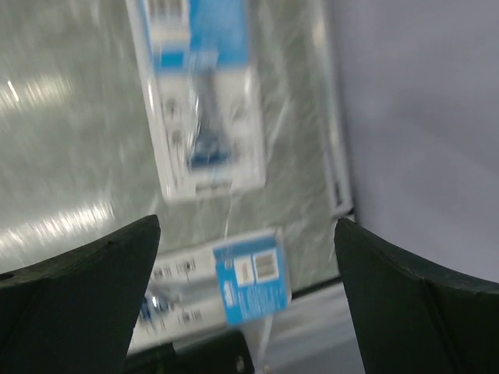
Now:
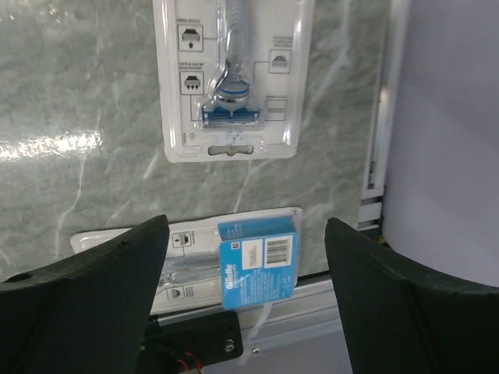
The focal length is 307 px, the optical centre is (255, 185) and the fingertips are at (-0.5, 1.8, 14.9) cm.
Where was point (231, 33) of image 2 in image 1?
[200, 100]
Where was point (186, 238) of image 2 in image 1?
[188, 264]
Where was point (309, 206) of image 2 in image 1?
[287, 224]
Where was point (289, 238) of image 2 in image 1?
[273, 252]
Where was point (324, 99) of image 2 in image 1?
[280, 137]
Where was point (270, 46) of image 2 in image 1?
[230, 105]
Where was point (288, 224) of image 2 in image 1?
[271, 241]
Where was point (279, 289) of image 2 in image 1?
[274, 301]
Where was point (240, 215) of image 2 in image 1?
[230, 239]
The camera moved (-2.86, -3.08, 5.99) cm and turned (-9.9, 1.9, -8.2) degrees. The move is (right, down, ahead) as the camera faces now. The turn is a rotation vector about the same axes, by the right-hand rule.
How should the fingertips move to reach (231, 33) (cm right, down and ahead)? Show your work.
In image 1: (200, 100)
Lens distortion: small
Corrected for the turn = (200, 100) rotated by (9.9, -1.9, 8.2) degrees = (203, 30)
Shift in x = 203 − 231 = -28 px
Pixels from centre = 203 − 255 = -52 px
Depth = (focal length × move right − pixels from centre × move ahead) ÷ shift = (307 × (-2.86) − (-52) × 5.99) ÷ (-28) = (-878.02 − (-311.48)) ÷ (-28) = -566.54 ÷ (-28) = 20.2 cm
Right of the camera = (x − centre x) × depth ÷ focal length = (231 − 255) × 20.2 ÷ 307 = -1.6 cm
Down from the camera = (y − centre y) × depth ÷ focal length = (33 − 185) × 20.2 ÷ 307 = -10.0 cm
Offset = (right, down, depth) − fingertips = (-1.6, -10.0, 20.2) − (-0.5, 1.8, 14.9) = (-1.1, -11.8, 5.3) cm
Between the fingers? no
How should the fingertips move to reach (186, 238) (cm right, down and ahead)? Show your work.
In image 1: (188, 264)
Lens distortion: small
Corrected for the turn = (188, 264) rotated by (9.9, -1.9, 8.2) degrees = (172, 199)
Shift in y = 199 − 238 = -39 px
Pixels from centre = 199 − 185 = 14 px
Depth = (focal length × move down − pixels from centre × move ahead) ÷ shift = (307 × (-3.08) − 14 × 5.99) ÷ (-39) = (-945.56 − 83.86) ÷ (-39) = -1029.42 ÷ (-39) = 26.4 cm
Right of the camera = (x − centre x) × depth ÷ focal length = (186 − 255) × 26.4 ÷ 307 = -5.9 cm
Down from the camera = (y − centre y) × depth ÷ focal length = (238 − 185) × 26.4 ÷ 307 = 4.6 cm
Offset = (right, down, depth) − fingertips = (-5.9, 4.6, 26.4) − (-0.5, 1.8, 14.9) = (-5.4, 2.8, 11.5) cm
Between the fingers? no
